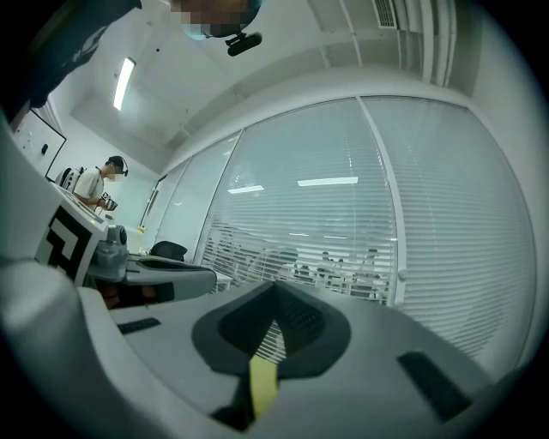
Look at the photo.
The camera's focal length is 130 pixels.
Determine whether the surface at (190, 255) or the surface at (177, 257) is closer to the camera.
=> The surface at (177, 257).
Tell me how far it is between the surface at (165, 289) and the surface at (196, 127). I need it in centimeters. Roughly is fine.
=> 328 cm.
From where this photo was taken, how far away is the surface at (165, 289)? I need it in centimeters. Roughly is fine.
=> 8 cm.
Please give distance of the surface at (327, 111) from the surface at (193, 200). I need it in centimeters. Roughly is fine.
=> 129 cm.
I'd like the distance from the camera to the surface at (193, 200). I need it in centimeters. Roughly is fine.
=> 105 cm.
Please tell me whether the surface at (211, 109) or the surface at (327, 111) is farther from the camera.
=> The surface at (211, 109).
